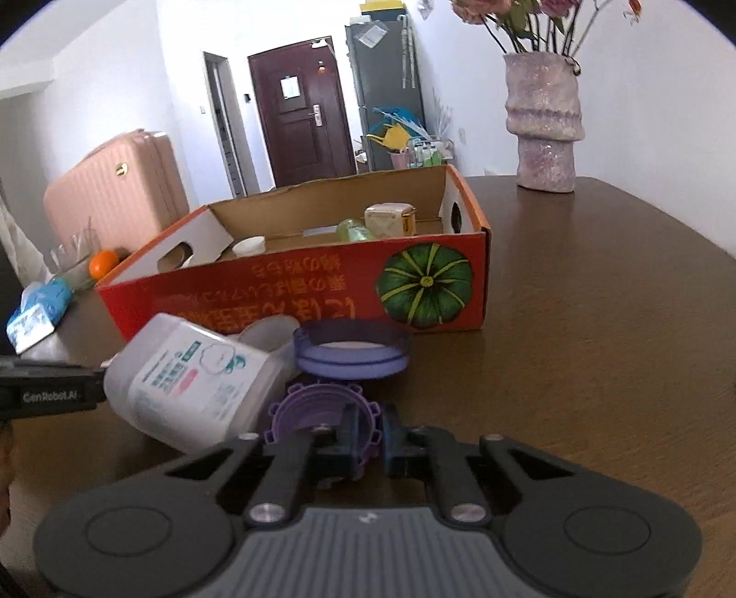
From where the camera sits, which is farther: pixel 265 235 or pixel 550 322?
pixel 265 235

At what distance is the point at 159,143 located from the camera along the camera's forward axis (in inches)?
19.37

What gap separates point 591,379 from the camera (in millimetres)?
171

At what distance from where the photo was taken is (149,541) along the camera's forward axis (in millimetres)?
41

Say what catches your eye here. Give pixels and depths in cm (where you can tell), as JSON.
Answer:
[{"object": "cream box", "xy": [389, 218], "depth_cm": 32.8}, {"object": "ribbed purple ring", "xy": [318, 410]}, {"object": "tissue pack", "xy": [39, 313]}, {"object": "red cardboard box", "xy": [322, 299], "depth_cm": 21.8}, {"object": "large white jar", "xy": [193, 377], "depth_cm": 15.0}, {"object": "round purple lid", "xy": [352, 352], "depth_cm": 15.9}]

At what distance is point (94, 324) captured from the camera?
0.347m

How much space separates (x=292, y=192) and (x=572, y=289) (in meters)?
0.334

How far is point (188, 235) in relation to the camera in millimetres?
367

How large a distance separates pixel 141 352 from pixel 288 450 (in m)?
0.128

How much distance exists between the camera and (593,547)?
0.040 metres

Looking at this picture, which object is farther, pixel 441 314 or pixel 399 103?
pixel 399 103

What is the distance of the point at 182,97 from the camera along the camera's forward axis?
209.3 centimetres

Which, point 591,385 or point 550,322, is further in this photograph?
point 550,322

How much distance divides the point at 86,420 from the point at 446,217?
40.0 centimetres

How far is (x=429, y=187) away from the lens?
0.373 metres

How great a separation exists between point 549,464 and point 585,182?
2.234ft

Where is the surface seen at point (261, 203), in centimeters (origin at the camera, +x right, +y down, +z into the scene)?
(-14.1, -16.8, 40.8)

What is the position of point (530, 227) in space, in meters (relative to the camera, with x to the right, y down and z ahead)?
(0.191, -0.125, 0.363)
